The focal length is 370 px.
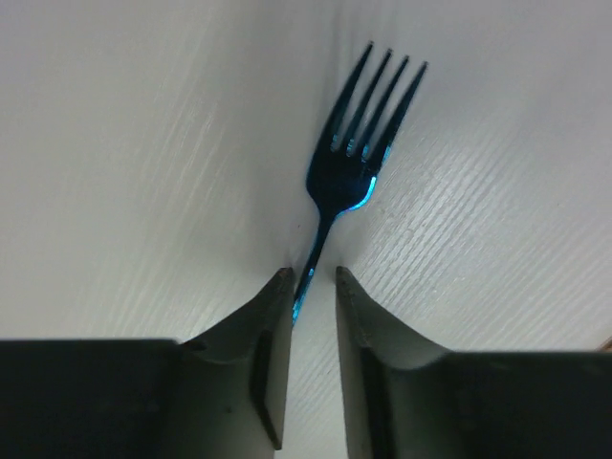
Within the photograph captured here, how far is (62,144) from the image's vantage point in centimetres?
12.9

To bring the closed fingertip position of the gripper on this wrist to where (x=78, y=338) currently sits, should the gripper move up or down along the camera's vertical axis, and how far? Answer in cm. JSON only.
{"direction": "down", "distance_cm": 3.0}

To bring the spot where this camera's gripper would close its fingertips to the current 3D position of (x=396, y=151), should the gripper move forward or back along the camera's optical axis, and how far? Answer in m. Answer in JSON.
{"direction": "back", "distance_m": 0.024}

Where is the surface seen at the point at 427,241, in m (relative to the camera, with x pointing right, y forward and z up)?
(0.044, 0.140, -0.004)

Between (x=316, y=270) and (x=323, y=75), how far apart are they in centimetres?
7.2

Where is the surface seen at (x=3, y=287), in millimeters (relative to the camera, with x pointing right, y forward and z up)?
(-132, 158, -25)

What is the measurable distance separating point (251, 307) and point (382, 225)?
2.38 inches

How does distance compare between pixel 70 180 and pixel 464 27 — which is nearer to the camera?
pixel 464 27

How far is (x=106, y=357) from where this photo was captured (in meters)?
0.034

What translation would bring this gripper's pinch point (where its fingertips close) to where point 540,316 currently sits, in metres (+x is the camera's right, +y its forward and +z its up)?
(0.095, 0.004, -0.017)

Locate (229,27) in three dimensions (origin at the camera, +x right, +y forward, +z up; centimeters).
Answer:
(-2.4, 11.1, 6.1)

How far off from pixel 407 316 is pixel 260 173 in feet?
0.277

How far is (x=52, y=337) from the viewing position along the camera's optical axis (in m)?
0.170

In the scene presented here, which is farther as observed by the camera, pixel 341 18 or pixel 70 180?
pixel 70 180

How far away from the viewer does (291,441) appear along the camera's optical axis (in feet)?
0.644

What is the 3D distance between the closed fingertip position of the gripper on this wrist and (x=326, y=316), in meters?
0.020

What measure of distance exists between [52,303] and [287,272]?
0.356 feet

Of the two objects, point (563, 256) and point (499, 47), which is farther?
point (563, 256)

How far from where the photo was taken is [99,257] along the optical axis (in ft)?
0.490

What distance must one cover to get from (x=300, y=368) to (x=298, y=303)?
39mm

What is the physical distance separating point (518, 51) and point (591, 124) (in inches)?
1.39

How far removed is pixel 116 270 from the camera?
15.2 cm

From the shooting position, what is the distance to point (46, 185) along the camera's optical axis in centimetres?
13.6

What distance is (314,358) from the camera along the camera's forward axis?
169 mm

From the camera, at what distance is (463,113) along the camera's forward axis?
119 mm
